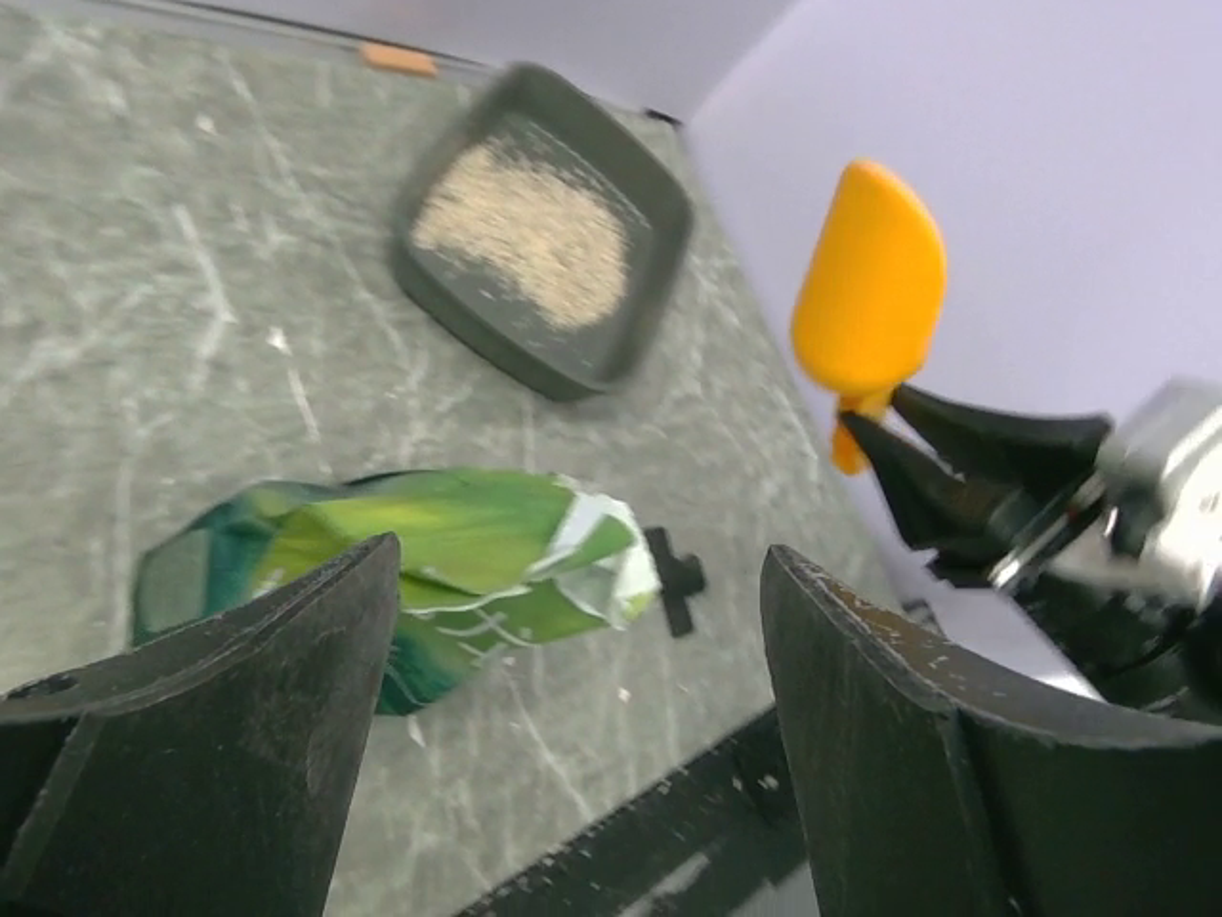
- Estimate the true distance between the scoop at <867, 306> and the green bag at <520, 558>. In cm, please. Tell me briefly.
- It's about 17.0 centimeters.
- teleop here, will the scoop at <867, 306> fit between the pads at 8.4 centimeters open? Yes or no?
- yes
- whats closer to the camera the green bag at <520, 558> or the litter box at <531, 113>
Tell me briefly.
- Going with the green bag.
